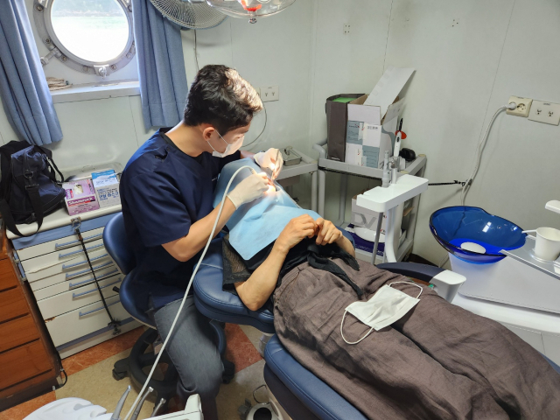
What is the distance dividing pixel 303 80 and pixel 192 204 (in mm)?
1649

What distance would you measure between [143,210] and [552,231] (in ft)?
3.84

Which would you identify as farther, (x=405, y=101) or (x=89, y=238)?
(x=405, y=101)

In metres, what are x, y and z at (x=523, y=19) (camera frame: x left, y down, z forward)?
(-1.08, -0.84, 1.60)

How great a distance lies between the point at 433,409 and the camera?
0.72 metres

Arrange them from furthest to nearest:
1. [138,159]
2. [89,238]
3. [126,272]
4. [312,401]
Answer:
[89,238]
[126,272]
[138,159]
[312,401]

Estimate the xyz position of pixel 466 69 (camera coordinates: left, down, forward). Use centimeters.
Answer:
(-96, -72, 185)

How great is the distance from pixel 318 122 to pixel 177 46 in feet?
3.68

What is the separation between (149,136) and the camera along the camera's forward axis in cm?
201

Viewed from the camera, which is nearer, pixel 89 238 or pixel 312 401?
pixel 312 401

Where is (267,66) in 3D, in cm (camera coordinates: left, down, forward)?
(8, -91, 230)

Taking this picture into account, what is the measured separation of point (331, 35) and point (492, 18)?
3.12 ft

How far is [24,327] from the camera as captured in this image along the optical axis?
59.0 inches

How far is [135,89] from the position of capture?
6.13 feet

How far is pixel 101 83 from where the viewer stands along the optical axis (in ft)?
6.59

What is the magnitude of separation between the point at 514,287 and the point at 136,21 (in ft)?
6.24

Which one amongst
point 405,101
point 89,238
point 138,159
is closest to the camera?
point 138,159

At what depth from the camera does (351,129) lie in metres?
2.00

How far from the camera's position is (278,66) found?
7.71 ft

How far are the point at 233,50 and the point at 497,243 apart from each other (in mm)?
1719

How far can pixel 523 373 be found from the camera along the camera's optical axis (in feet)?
2.54

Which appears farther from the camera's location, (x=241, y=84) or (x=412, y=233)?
(x=412, y=233)

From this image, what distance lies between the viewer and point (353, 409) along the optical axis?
31.0 inches
